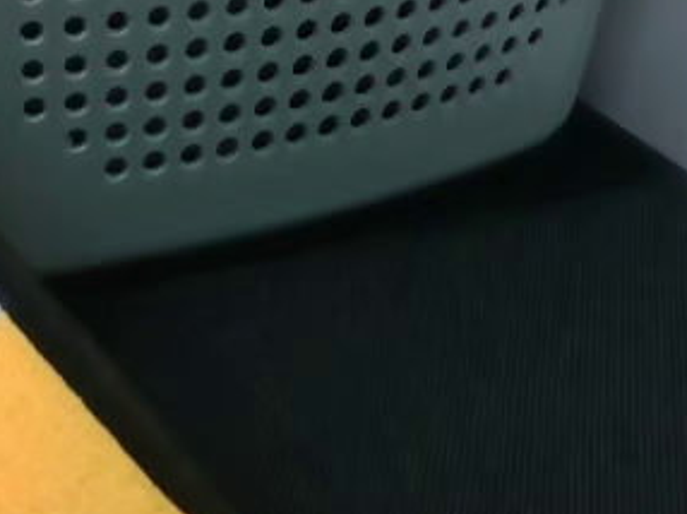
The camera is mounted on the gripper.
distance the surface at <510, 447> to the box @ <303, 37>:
11 centimetres
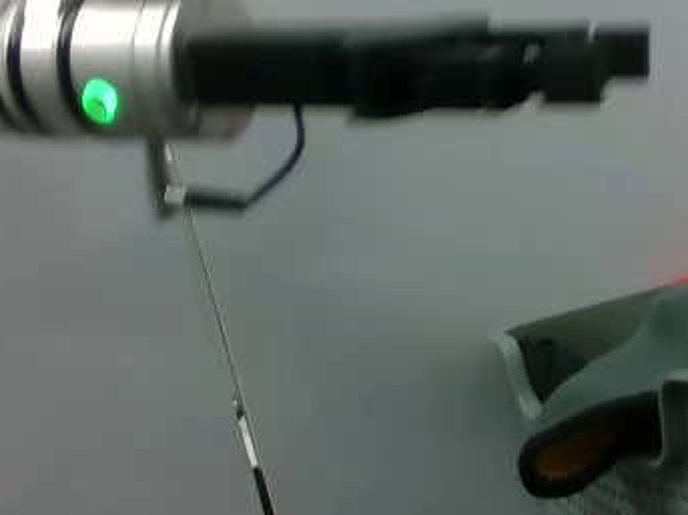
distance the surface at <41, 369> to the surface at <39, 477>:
6 centimetres
